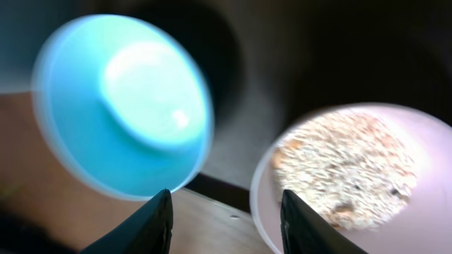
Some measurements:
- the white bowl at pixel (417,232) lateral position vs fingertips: right by 12.5 cm
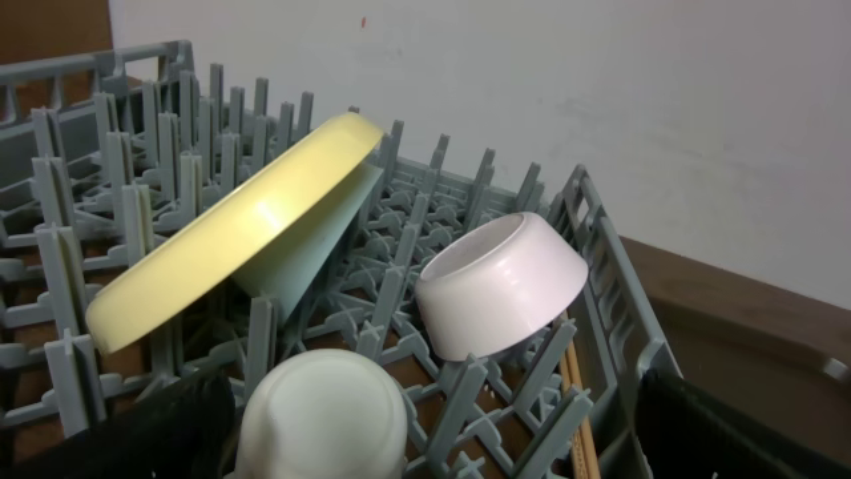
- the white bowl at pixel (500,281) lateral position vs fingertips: right by 4.1 cm
